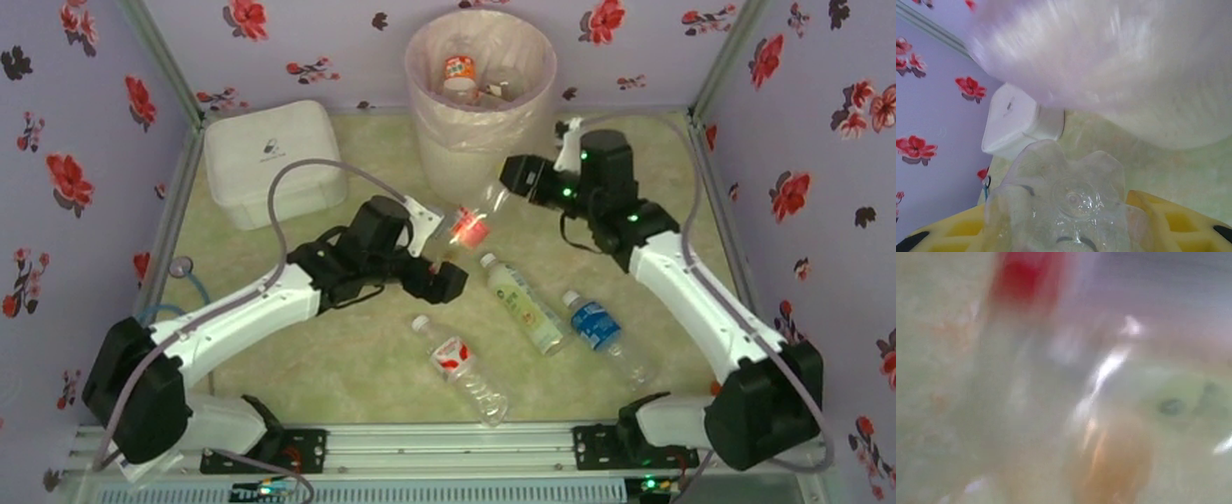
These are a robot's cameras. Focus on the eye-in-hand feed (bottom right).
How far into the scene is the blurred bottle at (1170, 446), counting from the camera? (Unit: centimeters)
26.5
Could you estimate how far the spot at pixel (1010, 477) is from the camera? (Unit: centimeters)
24.3
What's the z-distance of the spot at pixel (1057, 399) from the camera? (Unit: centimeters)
26.5
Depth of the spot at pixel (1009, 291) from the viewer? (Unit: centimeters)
28.4
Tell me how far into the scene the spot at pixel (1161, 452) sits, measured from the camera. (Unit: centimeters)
26.2
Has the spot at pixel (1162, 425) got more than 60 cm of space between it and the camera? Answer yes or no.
no
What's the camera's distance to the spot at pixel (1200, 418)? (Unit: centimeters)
27.1
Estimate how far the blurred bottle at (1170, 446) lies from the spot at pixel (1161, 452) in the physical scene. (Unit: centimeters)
0.9
